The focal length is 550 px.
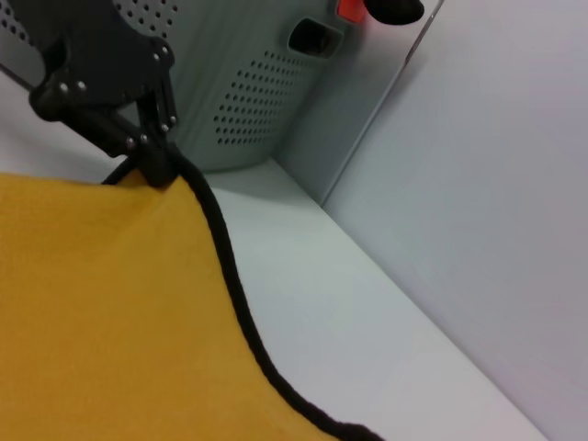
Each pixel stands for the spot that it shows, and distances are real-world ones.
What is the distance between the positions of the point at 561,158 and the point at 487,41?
0.381ft

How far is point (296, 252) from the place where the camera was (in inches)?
17.96

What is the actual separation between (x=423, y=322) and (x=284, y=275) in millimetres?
144

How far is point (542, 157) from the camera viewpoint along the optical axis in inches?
17.29

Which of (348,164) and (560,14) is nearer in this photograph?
(560,14)

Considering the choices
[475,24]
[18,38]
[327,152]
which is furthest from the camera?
[327,152]

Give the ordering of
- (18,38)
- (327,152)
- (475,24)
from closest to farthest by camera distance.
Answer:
1. (18,38)
2. (475,24)
3. (327,152)

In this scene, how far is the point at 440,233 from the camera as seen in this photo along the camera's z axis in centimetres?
49.1

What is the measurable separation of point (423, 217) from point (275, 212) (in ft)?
0.439

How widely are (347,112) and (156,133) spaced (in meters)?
0.302

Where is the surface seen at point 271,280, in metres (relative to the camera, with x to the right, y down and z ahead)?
(-0.020, 0.041, 0.391)

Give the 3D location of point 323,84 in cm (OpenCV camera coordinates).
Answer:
(2.4, -14.2, 57.3)

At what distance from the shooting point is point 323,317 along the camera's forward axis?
38.7 centimetres

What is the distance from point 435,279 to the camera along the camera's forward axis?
494 mm

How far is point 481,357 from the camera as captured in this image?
0.465m

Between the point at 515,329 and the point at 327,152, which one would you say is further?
the point at 327,152

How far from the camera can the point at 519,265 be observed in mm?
450

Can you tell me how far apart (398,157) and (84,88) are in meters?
0.335

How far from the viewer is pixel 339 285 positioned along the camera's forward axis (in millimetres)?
447

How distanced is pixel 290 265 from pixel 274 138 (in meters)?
0.181

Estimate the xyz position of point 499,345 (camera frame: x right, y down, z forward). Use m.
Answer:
(0.162, 0.101, 0.457)

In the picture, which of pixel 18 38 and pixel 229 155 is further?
pixel 229 155

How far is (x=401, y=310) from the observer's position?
0.474 metres
